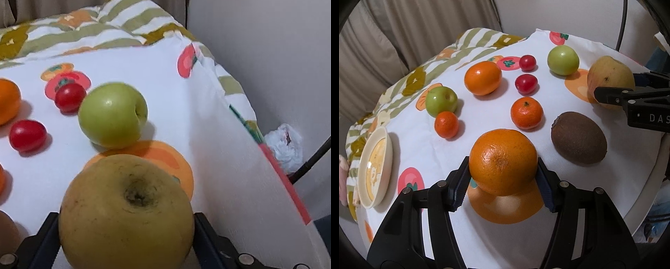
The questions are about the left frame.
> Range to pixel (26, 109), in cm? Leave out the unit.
20.5
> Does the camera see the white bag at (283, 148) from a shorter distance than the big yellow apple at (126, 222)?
Nope.
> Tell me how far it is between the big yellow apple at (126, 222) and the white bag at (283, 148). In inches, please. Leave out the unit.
24.7
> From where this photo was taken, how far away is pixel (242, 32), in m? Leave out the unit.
0.777
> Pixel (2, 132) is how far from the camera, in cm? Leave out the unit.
17.9
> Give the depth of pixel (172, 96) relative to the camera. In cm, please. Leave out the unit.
23.4
